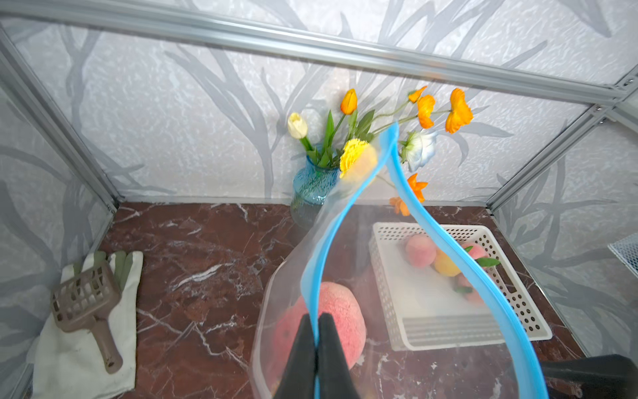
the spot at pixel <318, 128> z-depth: 20.7 in.
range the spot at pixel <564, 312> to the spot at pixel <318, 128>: 33.5 in.
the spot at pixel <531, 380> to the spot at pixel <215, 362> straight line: 18.3 in.
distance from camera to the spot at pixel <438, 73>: 16.8 in.
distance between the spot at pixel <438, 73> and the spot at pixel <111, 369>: 29.7 in.
